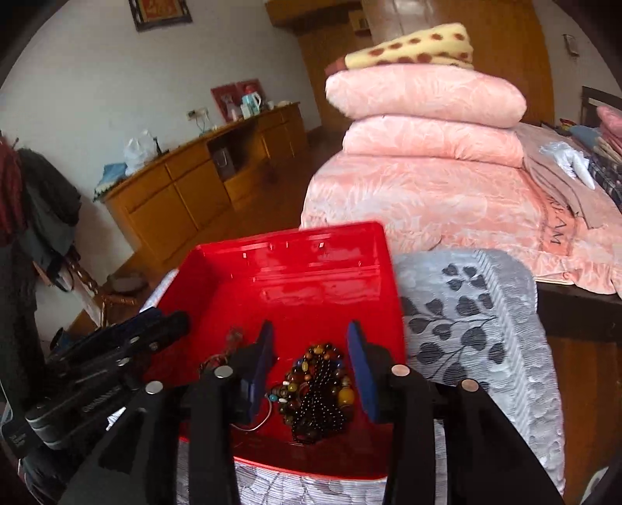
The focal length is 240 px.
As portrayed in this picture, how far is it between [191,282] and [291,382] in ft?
0.608

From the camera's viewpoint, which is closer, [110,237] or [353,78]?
[353,78]

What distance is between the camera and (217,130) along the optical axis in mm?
1509

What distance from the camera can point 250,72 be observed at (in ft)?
6.883

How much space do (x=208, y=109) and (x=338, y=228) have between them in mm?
2399

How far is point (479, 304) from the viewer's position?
201mm

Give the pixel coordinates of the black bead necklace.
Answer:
(317, 396)

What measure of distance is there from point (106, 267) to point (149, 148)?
93.3 centimetres

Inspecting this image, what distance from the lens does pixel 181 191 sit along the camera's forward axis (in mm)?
1386

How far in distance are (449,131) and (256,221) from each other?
4.139ft

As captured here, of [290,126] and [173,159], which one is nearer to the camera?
[173,159]

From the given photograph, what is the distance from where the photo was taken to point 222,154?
1.658 metres

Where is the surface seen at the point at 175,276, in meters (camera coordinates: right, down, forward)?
(-0.166, 0.015, 0.258)

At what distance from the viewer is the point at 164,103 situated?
4.655ft

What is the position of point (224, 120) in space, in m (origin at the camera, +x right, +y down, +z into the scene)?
(-0.893, -1.485, 2.010)

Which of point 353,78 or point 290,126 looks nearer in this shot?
point 353,78

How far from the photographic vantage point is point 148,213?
1.212m

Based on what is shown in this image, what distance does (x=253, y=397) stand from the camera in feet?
0.237
